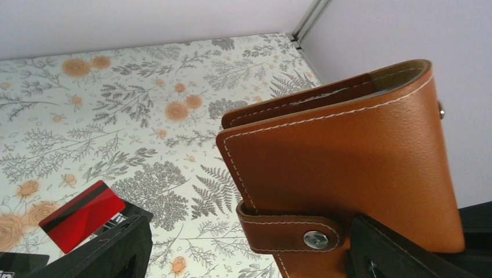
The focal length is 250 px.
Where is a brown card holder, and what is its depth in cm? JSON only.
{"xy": [332, 149], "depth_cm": 8.2}
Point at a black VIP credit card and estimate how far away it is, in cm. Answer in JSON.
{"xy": [19, 263], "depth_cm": 28.9}
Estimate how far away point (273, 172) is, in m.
0.094
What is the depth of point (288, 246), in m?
0.105
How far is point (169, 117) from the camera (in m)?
0.445
